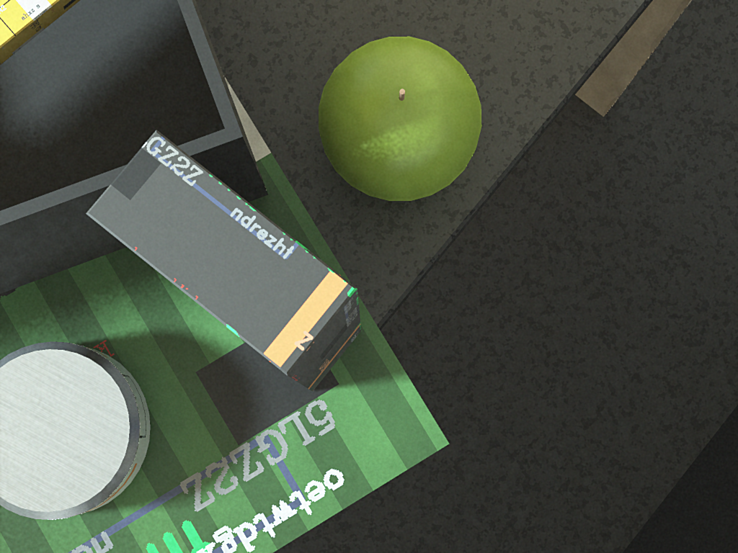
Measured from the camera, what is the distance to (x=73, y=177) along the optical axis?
59.4cm

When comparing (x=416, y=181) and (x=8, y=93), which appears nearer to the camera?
(x=416, y=181)

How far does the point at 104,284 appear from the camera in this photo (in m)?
0.590

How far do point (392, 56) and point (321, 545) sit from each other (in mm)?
815

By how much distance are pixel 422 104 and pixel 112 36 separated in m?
0.184

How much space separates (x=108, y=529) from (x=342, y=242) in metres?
0.187

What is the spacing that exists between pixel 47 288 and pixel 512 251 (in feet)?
2.527

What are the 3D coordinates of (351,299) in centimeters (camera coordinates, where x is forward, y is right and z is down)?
(42.0, -0.6, 0.9)

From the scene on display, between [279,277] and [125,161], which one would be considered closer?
[279,277]

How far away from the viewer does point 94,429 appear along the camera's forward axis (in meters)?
0.545

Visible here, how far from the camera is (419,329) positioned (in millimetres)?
1275

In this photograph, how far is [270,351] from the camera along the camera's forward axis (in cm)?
40.6

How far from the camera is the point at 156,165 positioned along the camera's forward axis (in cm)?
41.5

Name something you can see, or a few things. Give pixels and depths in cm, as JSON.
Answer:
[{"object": "can", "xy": [68, 430], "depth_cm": 54.5}]

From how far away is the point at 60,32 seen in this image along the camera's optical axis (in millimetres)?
605

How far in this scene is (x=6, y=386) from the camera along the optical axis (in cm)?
54.8

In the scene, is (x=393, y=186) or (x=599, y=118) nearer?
(x=393, y=186)

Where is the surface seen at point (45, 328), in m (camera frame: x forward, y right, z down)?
(0.587, -0.166, 0.027)
